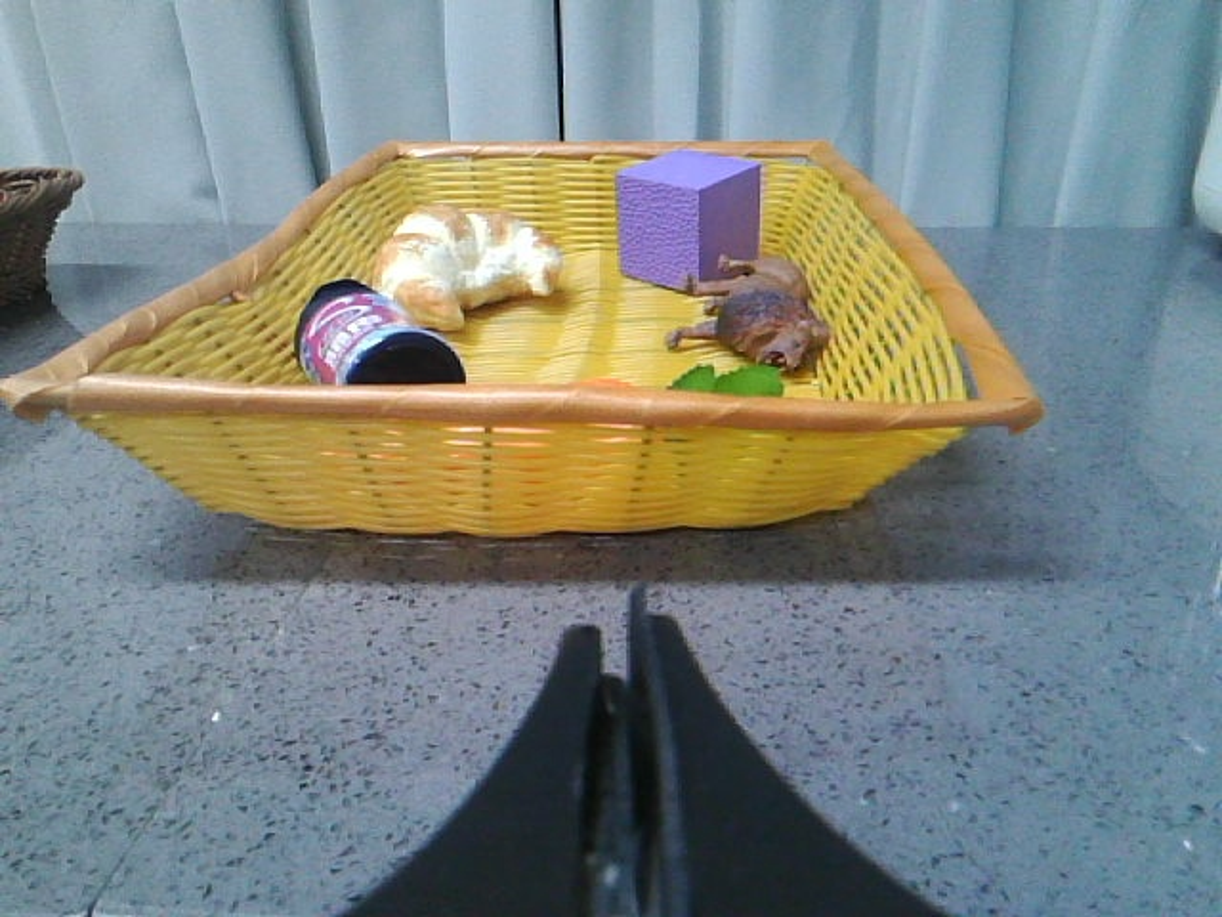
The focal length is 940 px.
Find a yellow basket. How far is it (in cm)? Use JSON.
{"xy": [524, 449], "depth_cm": 26.6}
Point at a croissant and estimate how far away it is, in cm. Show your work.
Location: (451, 258)
Opposite edges: (375, 267), (560, 267)
Size in the image = 560 - 375 = 185 px
Actual size ≈ 9.6 cm
Distance from the camera = focal length · actual size / size in the image = 940 · 9.6 / 185 = 48.8 cm
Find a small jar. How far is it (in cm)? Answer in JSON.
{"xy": [358, 339], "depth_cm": 34.7}
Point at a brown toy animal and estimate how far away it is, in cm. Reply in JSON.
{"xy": [766, 319], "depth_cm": 42.5}
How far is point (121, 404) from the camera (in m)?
0.259
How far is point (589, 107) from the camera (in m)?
0.718
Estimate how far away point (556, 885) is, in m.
0.064
